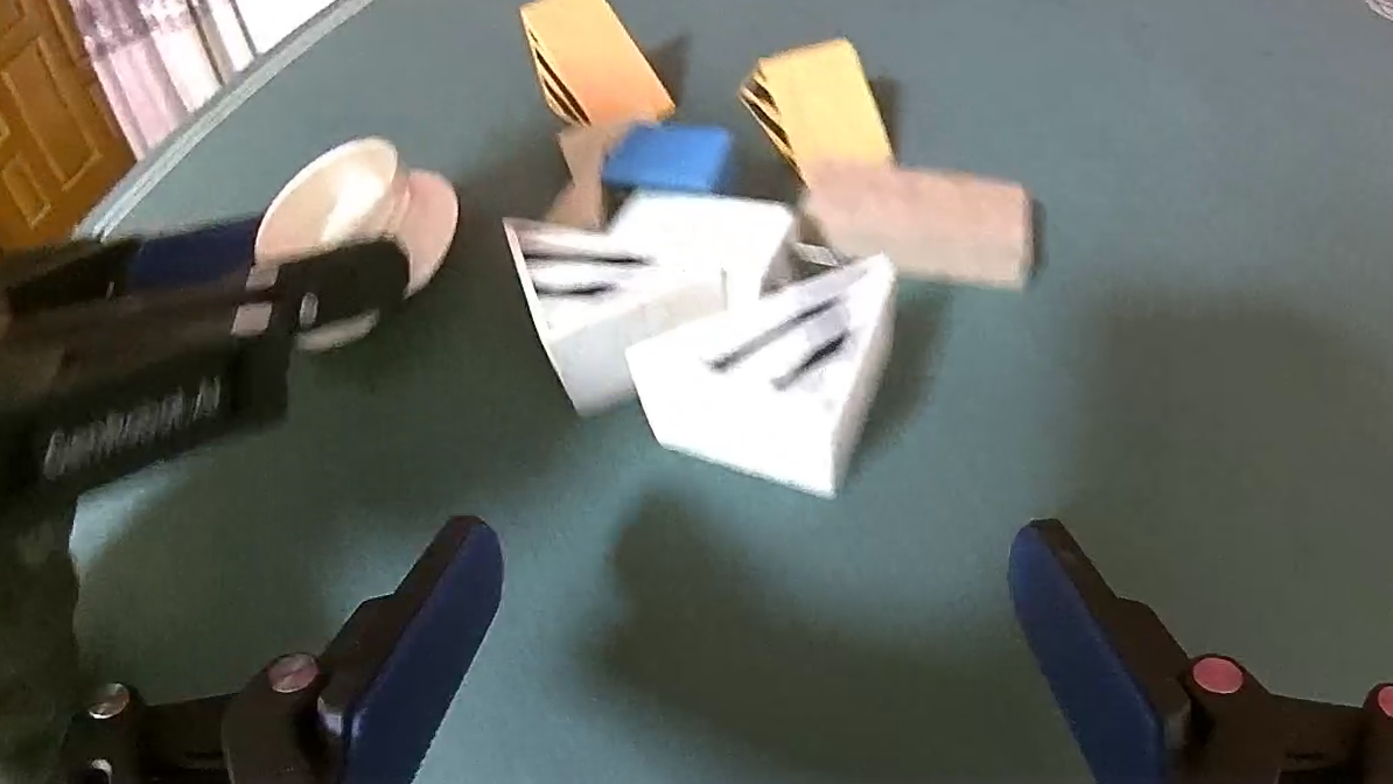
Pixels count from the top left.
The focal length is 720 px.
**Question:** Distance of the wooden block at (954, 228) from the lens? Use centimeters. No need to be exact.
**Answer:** The image puts the wooden block at (954, 228) at a depth of 18 cm.

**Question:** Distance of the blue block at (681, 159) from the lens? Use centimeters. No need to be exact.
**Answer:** The image puts the blue block at (681, 159) at a depth of 18 cm.

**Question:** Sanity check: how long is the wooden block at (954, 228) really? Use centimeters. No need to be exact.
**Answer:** At full length, the wooden block at (954, 228) measures close to 6 cm.

